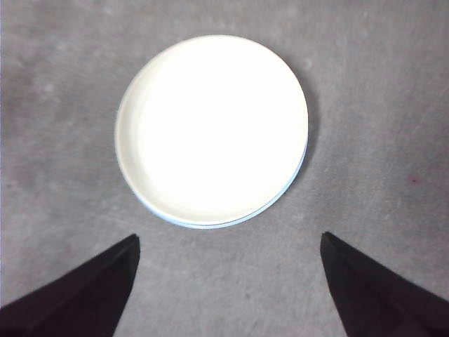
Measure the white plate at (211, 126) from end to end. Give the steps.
True span ~ 21.1 cm
Edge pixels: (115, 131), (307, 131)
Span in pixels = 307 - 115 = 192 px
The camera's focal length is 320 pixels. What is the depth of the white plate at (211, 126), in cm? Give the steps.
Distance = focal length * true span / span in pixels = 320 * 21.1 / 192 = 35.2 cm
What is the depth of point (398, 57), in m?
0.344
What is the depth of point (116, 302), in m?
0.103
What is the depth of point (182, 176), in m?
0.346
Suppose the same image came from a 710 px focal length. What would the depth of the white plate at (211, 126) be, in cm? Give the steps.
Distance = focal length * true span / span in pixels = 710 * 21.1 / 192 = 78.0 cm
